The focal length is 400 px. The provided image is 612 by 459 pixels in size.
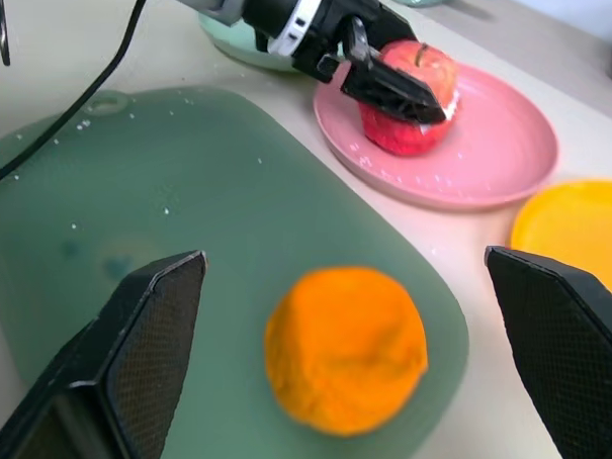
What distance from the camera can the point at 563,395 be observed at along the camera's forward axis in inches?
2.75

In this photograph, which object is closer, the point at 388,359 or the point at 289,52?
the point at 388,359

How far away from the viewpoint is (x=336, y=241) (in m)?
0.251

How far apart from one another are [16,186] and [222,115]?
0.489 feet

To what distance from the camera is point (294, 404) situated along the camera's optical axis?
15.6 centimetres

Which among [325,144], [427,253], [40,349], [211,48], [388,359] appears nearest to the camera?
[388,359]

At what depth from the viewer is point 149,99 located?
0.320 metres

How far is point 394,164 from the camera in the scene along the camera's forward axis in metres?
0.300

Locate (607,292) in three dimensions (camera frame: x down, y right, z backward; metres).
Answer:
(0.011, 0.052, -0.068)

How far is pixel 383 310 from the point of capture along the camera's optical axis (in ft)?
0.520

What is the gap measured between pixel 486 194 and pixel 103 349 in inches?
10.94

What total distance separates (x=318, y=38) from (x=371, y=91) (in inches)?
2.01

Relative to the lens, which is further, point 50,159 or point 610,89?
point 610,89

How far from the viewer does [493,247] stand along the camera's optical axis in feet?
0.316

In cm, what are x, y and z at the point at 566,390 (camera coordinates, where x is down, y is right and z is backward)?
(2.8, 4.6, -6.9)

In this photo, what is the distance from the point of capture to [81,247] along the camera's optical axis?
0.743 feet

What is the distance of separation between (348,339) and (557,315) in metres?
0.088
